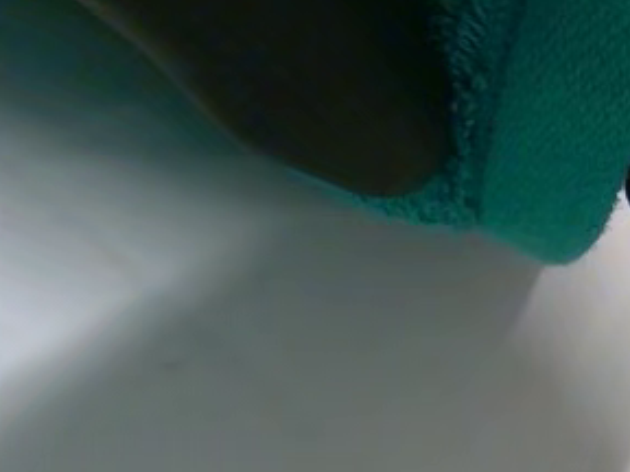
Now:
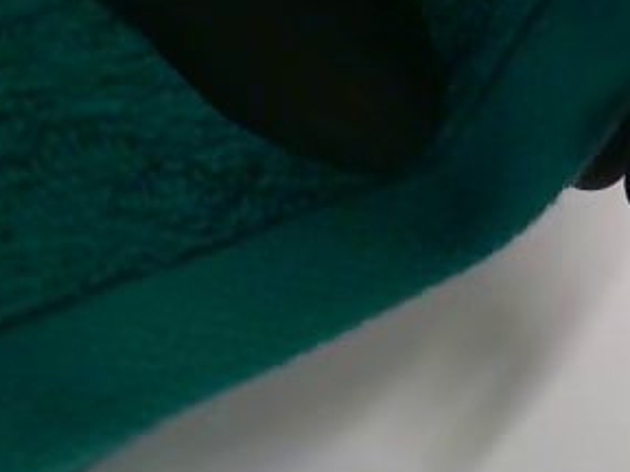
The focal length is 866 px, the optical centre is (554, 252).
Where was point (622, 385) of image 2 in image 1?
out of view
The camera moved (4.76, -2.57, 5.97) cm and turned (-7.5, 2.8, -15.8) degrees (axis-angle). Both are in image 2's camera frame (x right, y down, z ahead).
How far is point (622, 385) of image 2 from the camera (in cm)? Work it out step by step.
Same point in image 1: out of view, so can't triangulate
Depth by eye ≈ 23.2 cm
